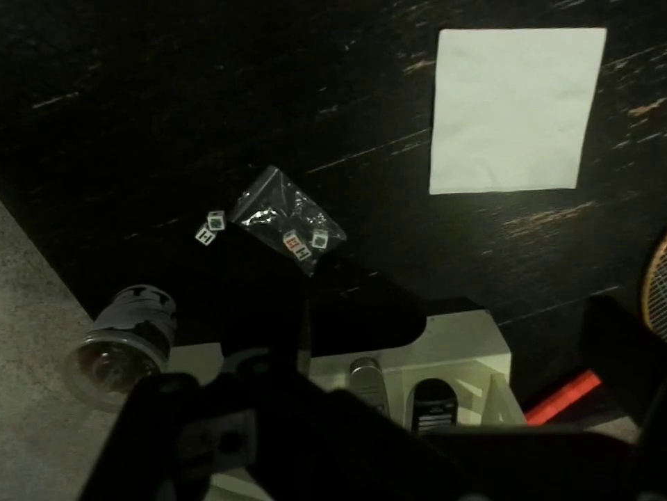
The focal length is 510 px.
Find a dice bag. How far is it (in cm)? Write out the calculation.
Pixel: (287, 216)
Edges: (247, 189), (321, 257)
Apparent span = sqrt((321 - 247)**2 + (257 - 189)**2) = 100 px
Physical span ~ 11.2 cm
Depth = focal length * physical span / apparent span = 510 * 11.2 / 100 = 57.1 cm
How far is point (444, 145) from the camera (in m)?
0.53
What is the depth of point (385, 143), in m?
0.53
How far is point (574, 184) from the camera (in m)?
0.56
